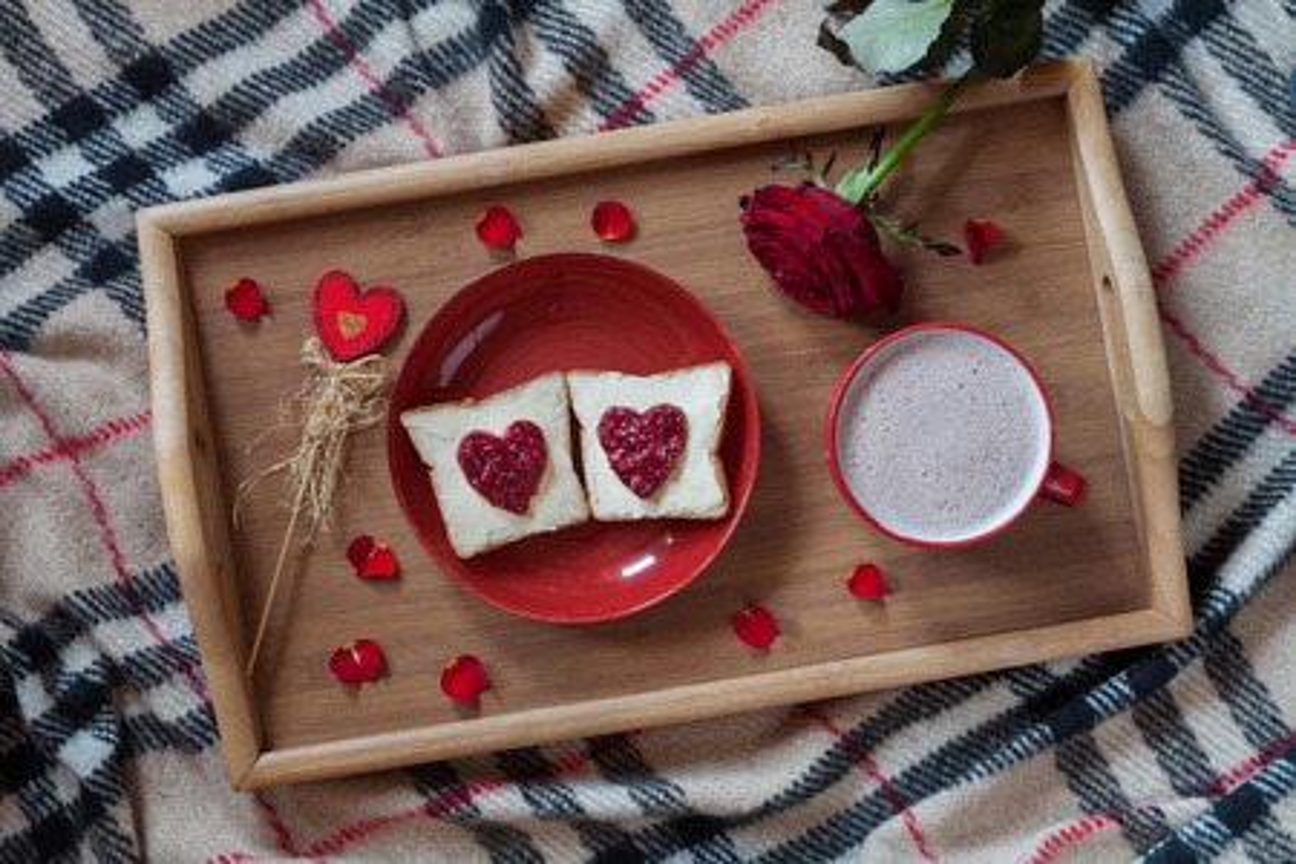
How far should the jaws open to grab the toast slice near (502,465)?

7.7 centimeters.

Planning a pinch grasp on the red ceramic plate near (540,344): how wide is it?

18.6 centimeters.

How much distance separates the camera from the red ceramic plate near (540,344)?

90.7 centimeters.

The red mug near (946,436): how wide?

10.8 centimeters.

